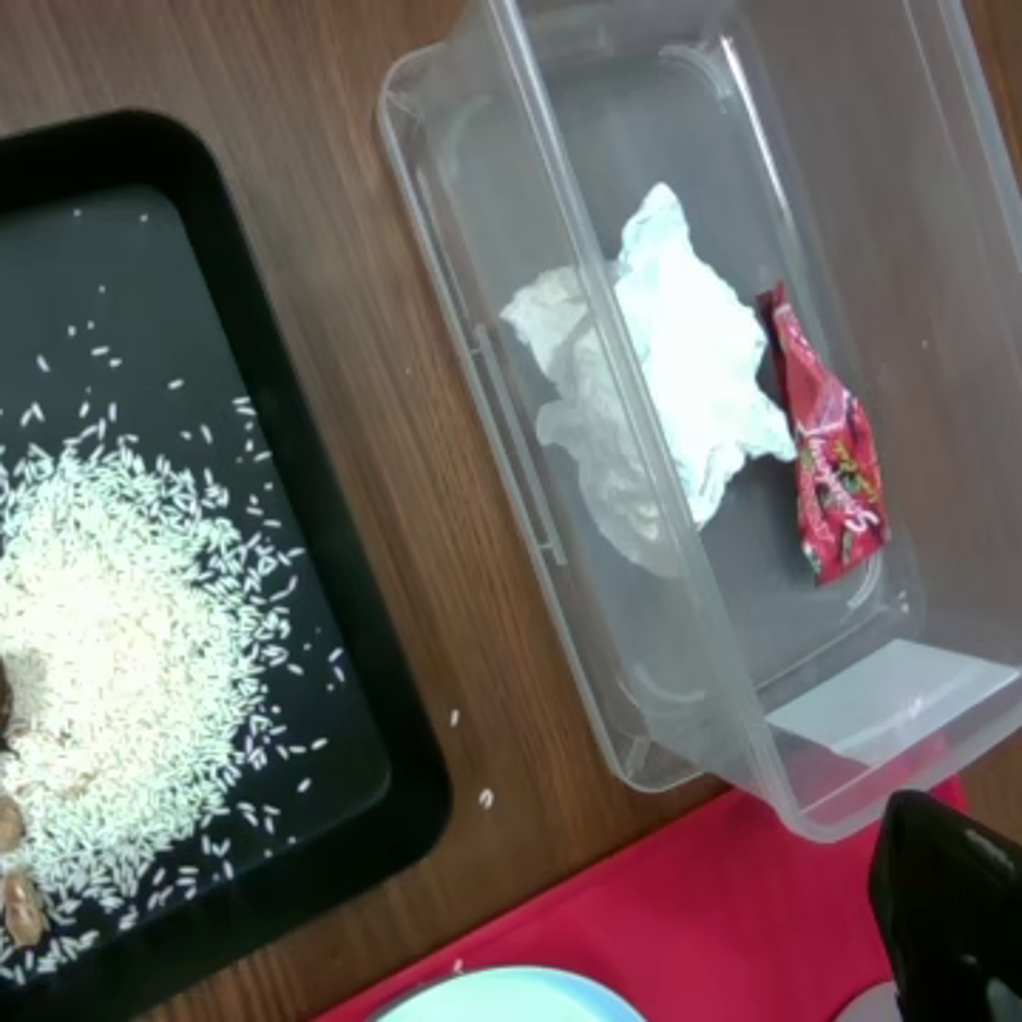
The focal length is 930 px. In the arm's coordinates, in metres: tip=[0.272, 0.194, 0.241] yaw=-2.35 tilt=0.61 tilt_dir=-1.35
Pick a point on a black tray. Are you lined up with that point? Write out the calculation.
Black tray: at (44, 231)
Going straight down, the gripper lands at: (183, 634)
Gap right in the image ≈ -0.050 m
Gap up in the image ≈ 0.142 m
Image right, in the arm's axes = (cos(yaw), sin(yaw)) = (cos(-2.35), sin(-2.35)) = (-0.703, -0.711)
Image up, in the arm's axes = (-sin(yaw), cos(yaw)) = (0.711, -0.703)
Move = gap right * image right + gap up * image up = -0.050 * (-0.703, -0.711) + 0.142 * (0.711, -0.703) = (0.136, -0.064) m
Goal = tip + move = (0.272, 0.194) + (0.136, -0.064) = (0.408, 0.130) m
Distance to move = sqrt(0.136^2 + (-0.064)^2) = 0.150 m
Lined up (within 0.02 m)? 0.150 >= 0.02, so no
